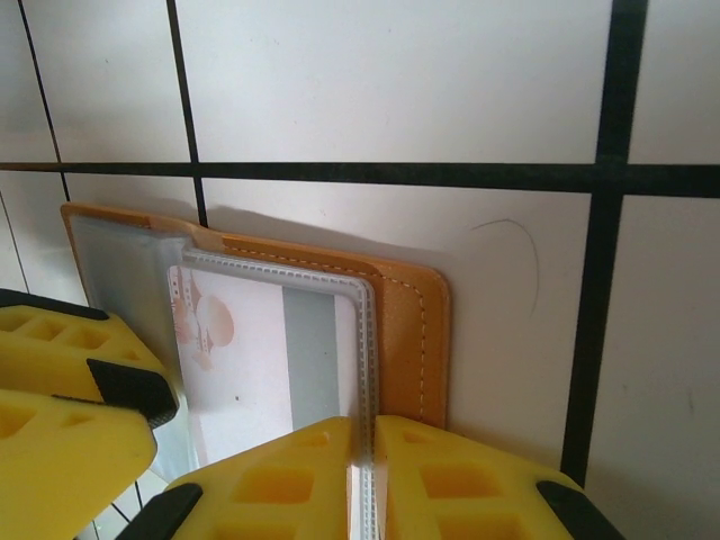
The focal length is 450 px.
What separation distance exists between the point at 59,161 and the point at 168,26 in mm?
103

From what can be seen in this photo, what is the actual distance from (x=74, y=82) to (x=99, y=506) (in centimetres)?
13.5

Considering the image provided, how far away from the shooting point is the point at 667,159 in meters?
0.06

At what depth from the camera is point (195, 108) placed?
0.11m

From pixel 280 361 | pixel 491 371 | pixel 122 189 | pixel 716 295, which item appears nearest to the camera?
pixel 716 295

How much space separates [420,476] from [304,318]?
4.0 centimetres

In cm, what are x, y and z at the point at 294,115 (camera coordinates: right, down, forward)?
(-1.4, -3.3, 9.2)

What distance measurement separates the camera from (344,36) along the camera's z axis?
0.260 ft

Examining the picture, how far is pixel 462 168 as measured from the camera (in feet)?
0.24

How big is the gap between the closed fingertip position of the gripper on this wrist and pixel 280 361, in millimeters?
26

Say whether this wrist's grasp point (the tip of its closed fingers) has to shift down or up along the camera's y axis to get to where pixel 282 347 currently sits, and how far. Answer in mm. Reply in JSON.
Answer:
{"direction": "up", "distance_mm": 18}

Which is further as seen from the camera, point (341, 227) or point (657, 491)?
point (341, 227)

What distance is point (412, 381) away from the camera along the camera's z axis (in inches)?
3.39

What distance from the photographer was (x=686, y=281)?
57mm

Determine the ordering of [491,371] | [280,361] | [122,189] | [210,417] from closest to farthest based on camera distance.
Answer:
[491,371], [280,361], [210,417], [122,189]

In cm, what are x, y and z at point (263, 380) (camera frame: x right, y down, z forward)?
(-2.3, 2.5, 10.6)

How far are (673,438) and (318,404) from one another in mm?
64

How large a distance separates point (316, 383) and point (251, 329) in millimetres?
21

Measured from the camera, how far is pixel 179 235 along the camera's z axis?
11.9 centimetres

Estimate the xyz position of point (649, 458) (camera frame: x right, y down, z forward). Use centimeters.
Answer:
(4.3, 2.7, 6.6)

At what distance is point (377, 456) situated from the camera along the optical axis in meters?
0.09

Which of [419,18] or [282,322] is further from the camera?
[282,322]

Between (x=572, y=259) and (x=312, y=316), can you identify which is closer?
(x=572, y=259)

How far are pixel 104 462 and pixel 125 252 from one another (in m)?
0.06

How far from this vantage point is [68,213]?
163mm

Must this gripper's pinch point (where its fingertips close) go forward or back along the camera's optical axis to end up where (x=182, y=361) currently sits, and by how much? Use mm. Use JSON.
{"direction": "forward", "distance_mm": 32}

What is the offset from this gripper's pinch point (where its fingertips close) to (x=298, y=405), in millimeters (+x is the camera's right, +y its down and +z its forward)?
(-16, -5, 8)
